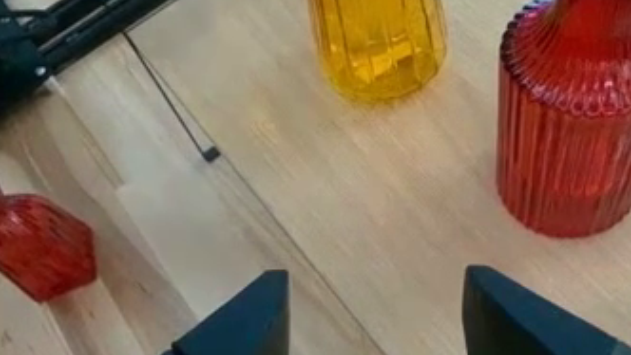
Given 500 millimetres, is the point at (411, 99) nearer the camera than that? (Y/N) Y
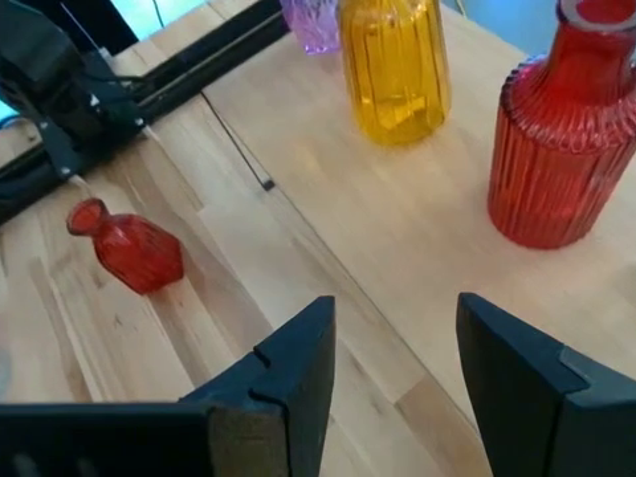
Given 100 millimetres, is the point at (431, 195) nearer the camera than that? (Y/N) N
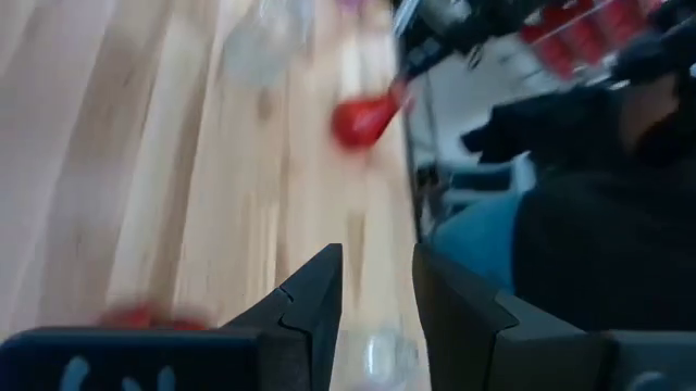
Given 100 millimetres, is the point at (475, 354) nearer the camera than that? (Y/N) Y
